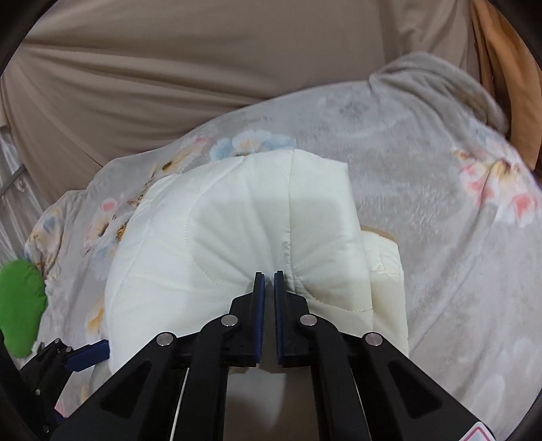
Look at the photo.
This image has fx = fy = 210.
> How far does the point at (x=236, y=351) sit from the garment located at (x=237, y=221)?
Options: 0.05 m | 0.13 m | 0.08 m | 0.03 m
0.08 m
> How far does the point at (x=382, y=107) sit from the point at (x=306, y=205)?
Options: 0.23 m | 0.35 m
0.35 m
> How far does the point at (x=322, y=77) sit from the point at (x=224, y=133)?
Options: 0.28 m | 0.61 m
0.28 m
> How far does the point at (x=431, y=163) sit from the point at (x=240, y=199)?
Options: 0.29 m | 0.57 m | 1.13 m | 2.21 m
0.29 m
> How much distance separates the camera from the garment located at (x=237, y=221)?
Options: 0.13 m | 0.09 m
0.13 m
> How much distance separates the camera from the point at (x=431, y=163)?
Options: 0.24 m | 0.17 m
0.24 m
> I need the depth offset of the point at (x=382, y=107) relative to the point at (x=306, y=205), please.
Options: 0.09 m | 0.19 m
0.19 m
